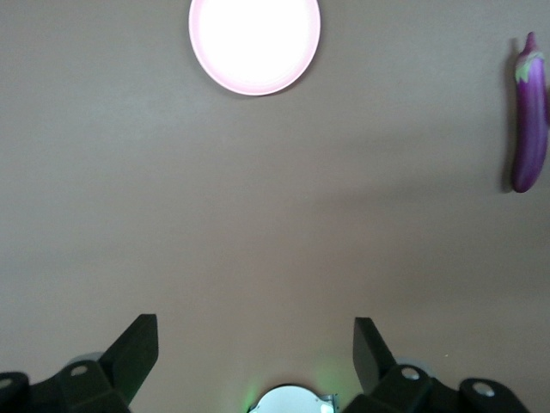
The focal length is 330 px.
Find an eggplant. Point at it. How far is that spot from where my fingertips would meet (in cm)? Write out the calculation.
Where the fingertips would meet: at (256, 336), depth ≈ 16.4 cm
Eggplant: at (531, 96), depth ≈ 52.4 cm
Ahead = object depth - fingertip depth = 52.4 - 16.4 = 36.0 cm
Right of the fingertips ≈ 41.3 cm
Down from the fingertips ≈ -24.2 cm
Distance = sqrt(ahead^2 + right^2 + down^2) = sqrt(36.0^2 + 41.3^2 + (-24.2)^2) = 59.9 cm
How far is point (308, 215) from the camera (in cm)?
60.7
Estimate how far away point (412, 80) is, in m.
0.55
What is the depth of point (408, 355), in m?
0.69
